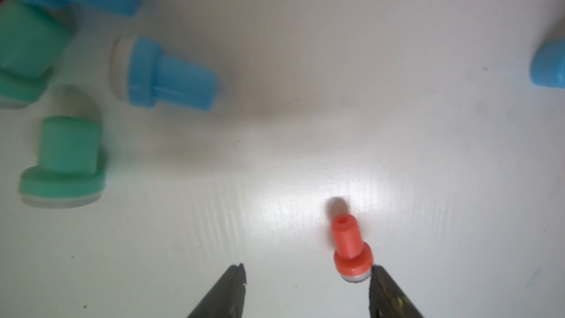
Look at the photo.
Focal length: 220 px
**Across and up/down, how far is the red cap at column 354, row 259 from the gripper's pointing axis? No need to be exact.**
right by 3 centimeters / down by 3 centimeters

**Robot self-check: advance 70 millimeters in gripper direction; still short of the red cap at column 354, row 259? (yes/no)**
no

